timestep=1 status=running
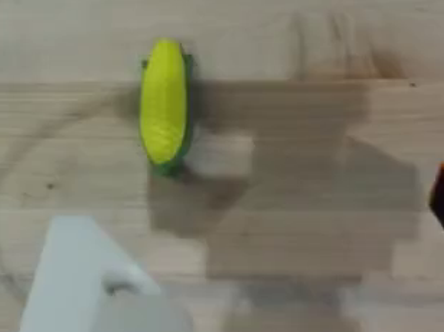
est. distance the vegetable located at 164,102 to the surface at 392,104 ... 6.3 inches.
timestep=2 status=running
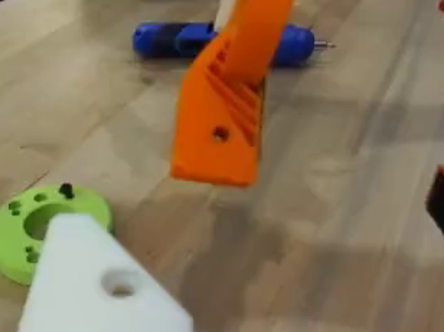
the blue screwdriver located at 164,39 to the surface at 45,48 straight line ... 6.1 inches.
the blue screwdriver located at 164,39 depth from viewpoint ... 23.4 inches.
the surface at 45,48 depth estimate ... 24.7 inches.
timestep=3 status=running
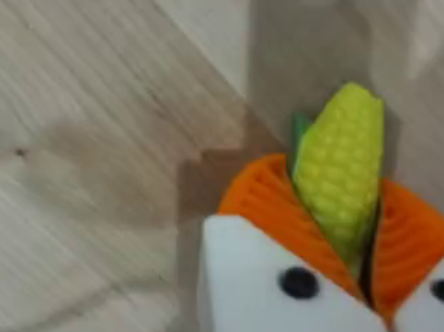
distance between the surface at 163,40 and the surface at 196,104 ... 1.0 inches.
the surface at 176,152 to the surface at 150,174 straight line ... 0.5 inches.
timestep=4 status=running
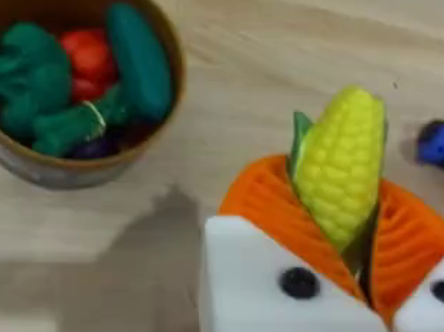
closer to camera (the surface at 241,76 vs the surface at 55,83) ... The surface at 55,83.
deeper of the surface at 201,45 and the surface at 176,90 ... The surface at 201,45.
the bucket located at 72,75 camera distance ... 13.2 inches.
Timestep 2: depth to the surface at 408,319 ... 13.7 inches.
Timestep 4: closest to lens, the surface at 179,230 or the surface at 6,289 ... The surface at 6,289.
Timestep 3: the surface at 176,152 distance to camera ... 7.8 inches.
